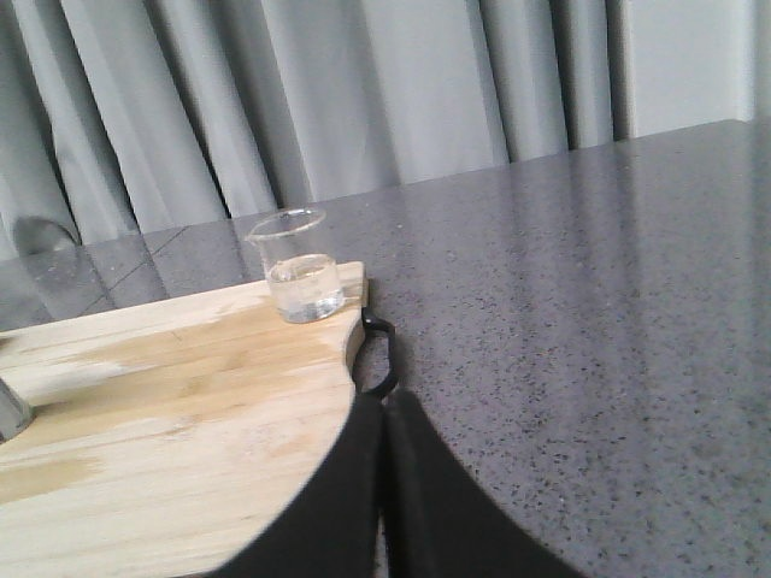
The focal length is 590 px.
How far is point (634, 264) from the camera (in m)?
0.39
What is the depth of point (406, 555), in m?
0.07
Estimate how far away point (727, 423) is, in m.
0.23
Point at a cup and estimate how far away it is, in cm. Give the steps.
Position in the image: (298, 264)
Edge pixels: (265, 273), (333, 257)
Size in the image = √((333 − 265)² + (273 − 257)²) = 70 px
True size ≈ 4.3 cm
Distance from the camera = focal length × true size ÷ size in the image = 590 × 4.3 ÷ 70 = 36.2 cm
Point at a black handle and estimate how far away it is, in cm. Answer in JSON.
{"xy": [374, 324], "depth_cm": 35.9}
